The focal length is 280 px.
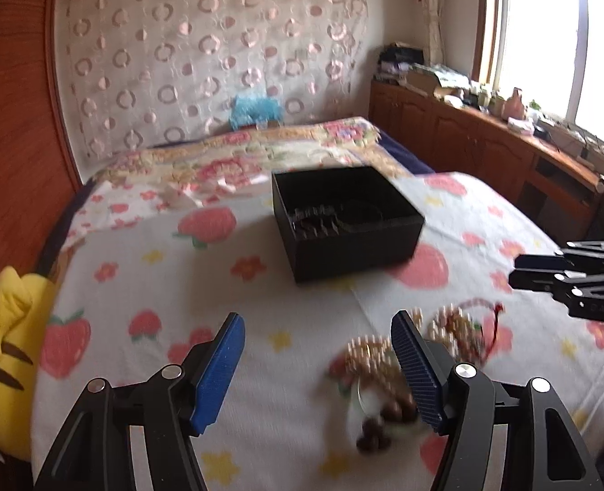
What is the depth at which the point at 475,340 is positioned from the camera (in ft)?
0.637

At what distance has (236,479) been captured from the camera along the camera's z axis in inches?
5.00

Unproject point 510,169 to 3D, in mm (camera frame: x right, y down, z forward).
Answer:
(1051, -393, 1076)

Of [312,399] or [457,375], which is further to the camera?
[312,399]

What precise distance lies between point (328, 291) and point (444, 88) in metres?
1.780

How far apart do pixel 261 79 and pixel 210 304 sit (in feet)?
6.616

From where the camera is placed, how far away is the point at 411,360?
86 mm

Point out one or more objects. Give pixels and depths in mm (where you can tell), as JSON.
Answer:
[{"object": "open black box", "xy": [347, 219], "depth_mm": 315}, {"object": "yellow plush toy", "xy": [8, 345]}]

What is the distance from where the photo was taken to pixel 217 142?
1.275 meters

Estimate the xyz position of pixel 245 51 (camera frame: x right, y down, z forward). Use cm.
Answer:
(-42.3, -137.3, 159.7)

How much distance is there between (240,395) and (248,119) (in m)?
1.972

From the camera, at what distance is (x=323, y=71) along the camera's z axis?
182.2 centimetres

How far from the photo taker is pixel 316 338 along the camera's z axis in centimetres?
21.4

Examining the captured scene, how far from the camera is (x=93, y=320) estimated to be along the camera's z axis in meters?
0.214

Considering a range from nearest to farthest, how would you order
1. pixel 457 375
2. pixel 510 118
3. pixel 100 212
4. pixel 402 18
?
1. pixel 457 375
2. pixel 100 212
3. pixel 510 118
4. pixel 402 18

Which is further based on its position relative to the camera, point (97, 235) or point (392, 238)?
point (97, 235)

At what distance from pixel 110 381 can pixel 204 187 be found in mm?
833

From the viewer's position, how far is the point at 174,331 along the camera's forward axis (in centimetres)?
21.5
